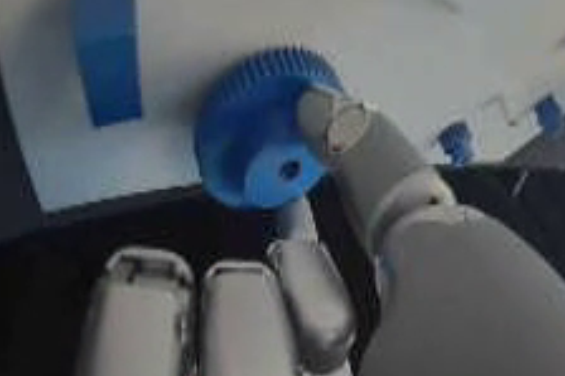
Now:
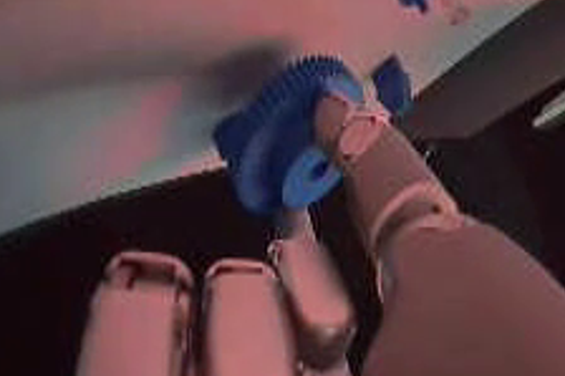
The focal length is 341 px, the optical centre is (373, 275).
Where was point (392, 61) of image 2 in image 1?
[551, 96]
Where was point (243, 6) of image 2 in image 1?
[505, 48]
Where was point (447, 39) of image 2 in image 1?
out of view
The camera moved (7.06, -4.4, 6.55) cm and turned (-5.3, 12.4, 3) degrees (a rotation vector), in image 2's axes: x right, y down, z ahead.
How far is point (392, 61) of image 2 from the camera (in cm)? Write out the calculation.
In image 1: (551, 96)
Lens distortion: too large to triangulate
Depth ≈ 17.8 cm
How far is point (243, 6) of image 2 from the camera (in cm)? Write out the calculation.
In image 1: (505, 48)
Lens distortion: too large to triangulate
Depth ≈ 9.0 cm
